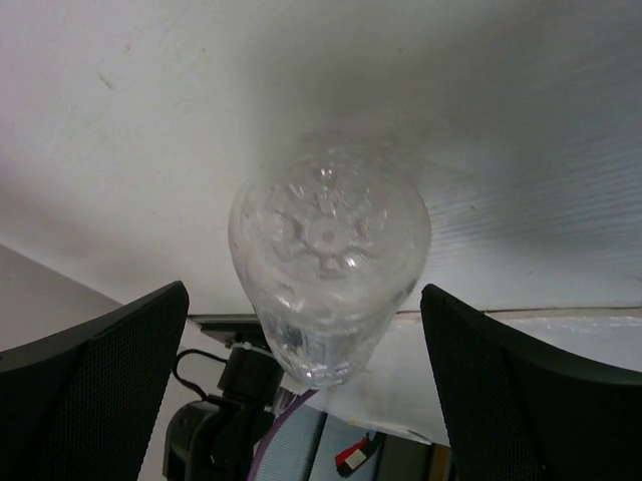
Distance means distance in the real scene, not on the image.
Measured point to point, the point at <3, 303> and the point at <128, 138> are 51.8 cm apart.
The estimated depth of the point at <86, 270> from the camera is 44.2 cm.
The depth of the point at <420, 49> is 10.0 cm.
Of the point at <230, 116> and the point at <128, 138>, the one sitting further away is the point at <128, 138>.
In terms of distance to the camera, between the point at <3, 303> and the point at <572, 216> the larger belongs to the point at <3, 303>.
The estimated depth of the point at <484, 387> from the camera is 9.1 cm.
